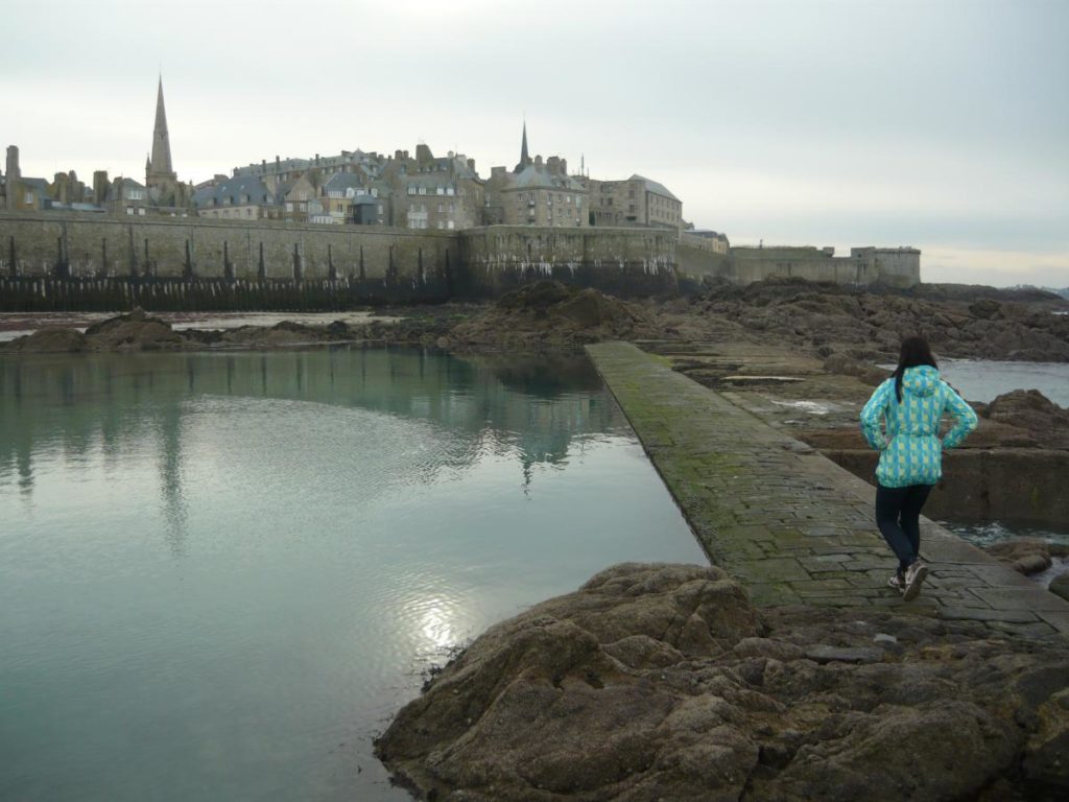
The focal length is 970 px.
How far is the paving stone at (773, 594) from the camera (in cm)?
516.8
